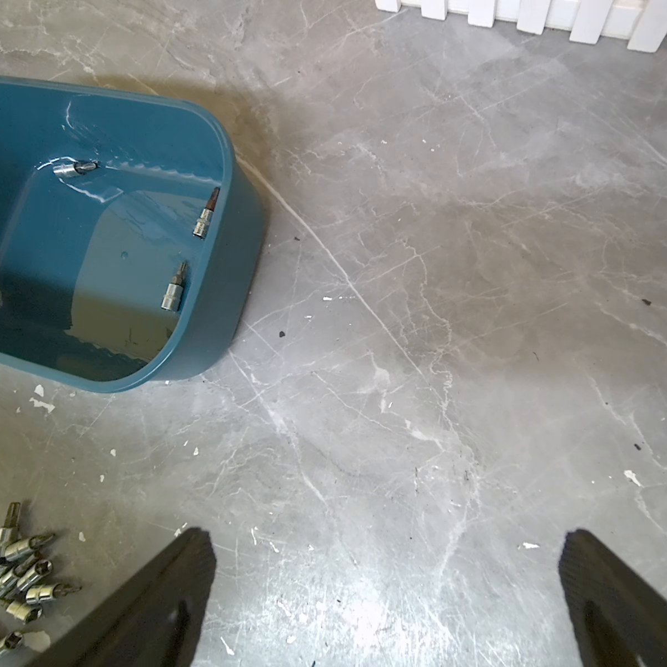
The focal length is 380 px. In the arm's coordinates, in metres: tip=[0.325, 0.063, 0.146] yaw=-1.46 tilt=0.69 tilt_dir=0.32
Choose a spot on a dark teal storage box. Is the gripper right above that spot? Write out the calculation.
Dark teal storage box: at (25, 265)
Where the gripper would land: (417, 472)
Gap right in the picture ~ -0.315 m
Gap up in the picture ~ 0.141 m
Picture right, in the arm's axes = (cos(yaw), sin(yaw)) = (cos(-1.46), sin(-1.46)) = (0.111, -0.994)
Picture up, in the arm's axes = (-sin(yaw), cos(yaw)) = (0.994, 0.111)
Move = gap right * picture right + gap up * picture up = -0.315 * (0.111, -0.994) + 0.141 * (0.994, 0.111) = (0.105, 0.329) m
Target = tip + move = (0.325, 0.063) + (0.105, 0.329) = (0.430, 0.392) m
Distance to move = sqrt(0.105**2 + 0.329**2) = 0.345 m
Lined up (within 0.02 m)? 0.345 >= 0.02, so no
